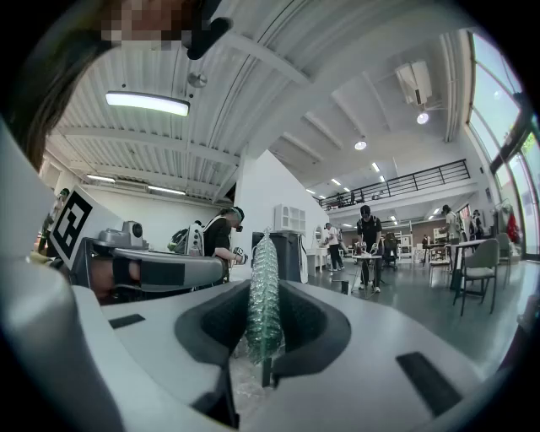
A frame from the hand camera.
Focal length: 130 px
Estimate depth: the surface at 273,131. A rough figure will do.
around 1.5 m
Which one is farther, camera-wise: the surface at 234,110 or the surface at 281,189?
the surface at 281,189
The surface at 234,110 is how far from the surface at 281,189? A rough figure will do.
around 2.4 m
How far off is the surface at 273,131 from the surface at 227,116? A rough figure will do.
around 0.7 m
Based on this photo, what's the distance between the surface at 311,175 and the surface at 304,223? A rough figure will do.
around 4.8 m
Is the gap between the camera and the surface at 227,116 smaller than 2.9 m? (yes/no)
yes
